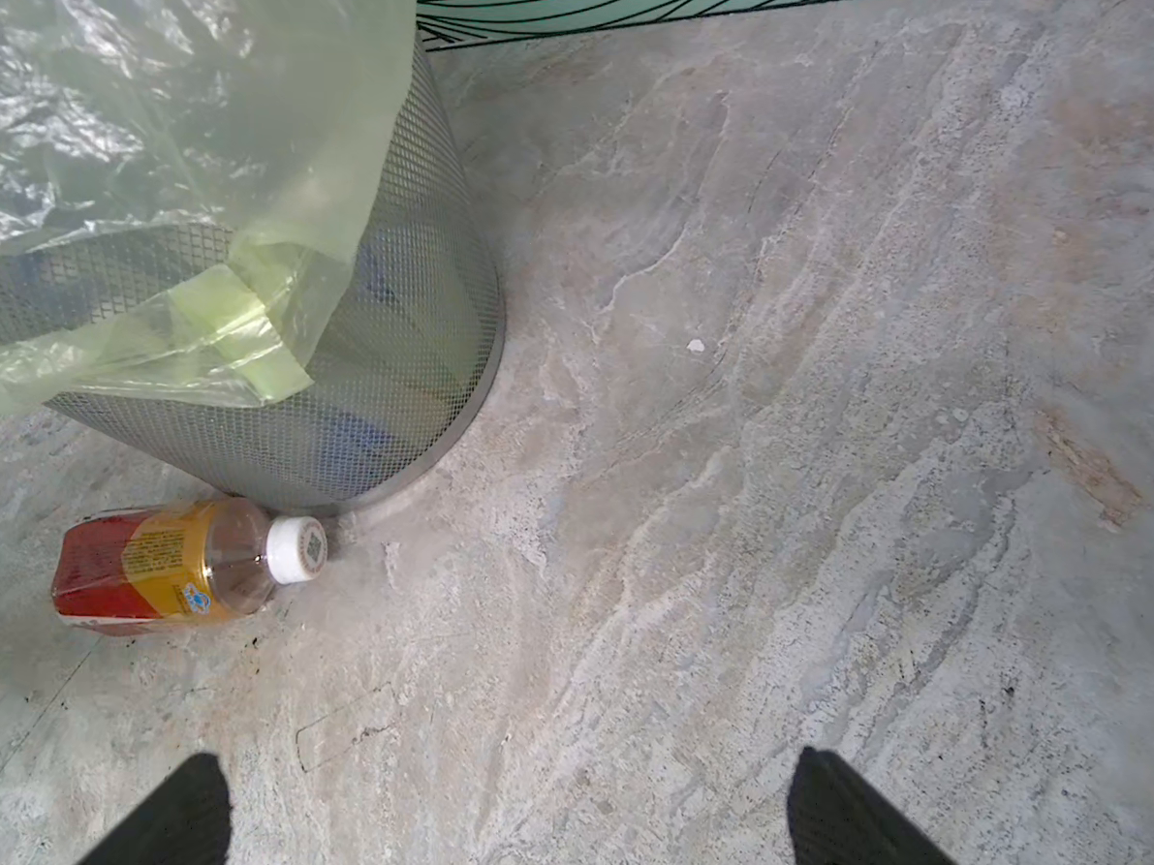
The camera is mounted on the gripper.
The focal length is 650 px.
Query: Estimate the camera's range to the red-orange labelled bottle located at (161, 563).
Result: I'd say 12.5 in.
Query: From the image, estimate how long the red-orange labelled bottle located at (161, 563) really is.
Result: Maybe 5.3 in.
